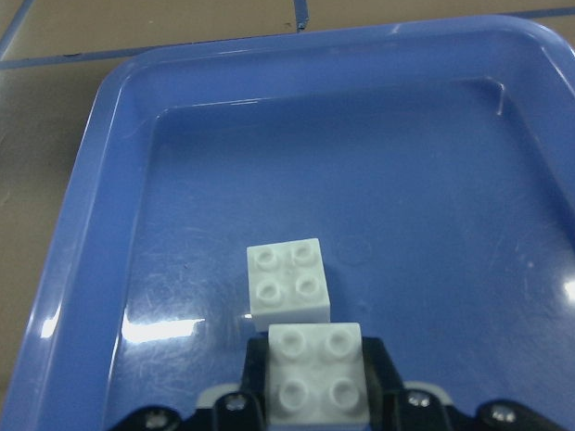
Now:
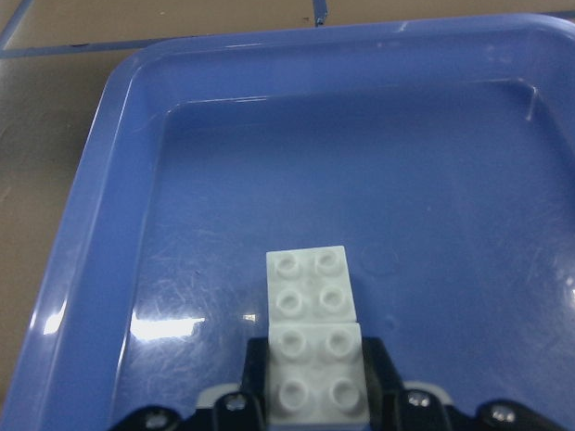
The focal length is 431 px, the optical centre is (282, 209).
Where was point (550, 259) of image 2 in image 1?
[512, 245]
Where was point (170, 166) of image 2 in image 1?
[159, 168]
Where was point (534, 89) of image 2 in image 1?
[502, 86]
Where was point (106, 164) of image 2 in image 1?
[98, 168]
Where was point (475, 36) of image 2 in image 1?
[444, 38]
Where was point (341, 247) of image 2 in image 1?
[316, 240]
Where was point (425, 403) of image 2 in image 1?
on the gripper
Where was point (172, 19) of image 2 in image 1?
[161, 27]
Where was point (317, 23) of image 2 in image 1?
[299, 28]
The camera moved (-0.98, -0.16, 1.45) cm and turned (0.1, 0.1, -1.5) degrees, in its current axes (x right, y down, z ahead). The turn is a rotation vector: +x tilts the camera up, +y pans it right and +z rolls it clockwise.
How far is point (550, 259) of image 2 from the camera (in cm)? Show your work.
Match in image 1: (512, 245)
Lens distortion: small
With the camera's turn undone = (512, 245) rotated by (-0.1, -0.1, 1.5) degrees = (510, 252)
Disparity in x = 510 - 550 = -40 px
Pixels from centre = 510 - 282 = 228 px
Depth = (focal length * move right - pixels from centre * move ahead) / disparity = (431 * (-0.98) - 228 * 1.45) / (-40) = (-422.38 - 330.6) / (-40) = -752.98 / (-40) = 18.8 cm
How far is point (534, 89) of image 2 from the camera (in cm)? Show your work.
Match in image 1: (502, 86)
Lens distortion: small
With the camera's turn undone = (502, 86) rotated by (-0.1, -0.1, 1.5) degrees = (504, 93)
Disparity in x = 504 - 534 = -30 px
Pixels from centre = 504 - 282 = 222 px
Depth = (focal length * move right - pixels from centre * move ahead) / disparity = (431 * (-0.98) - 222 * 1.45) / (-30) = (-422.38 - 321.9) / (-30) = -744.28 / (-30) = 24.8 cm
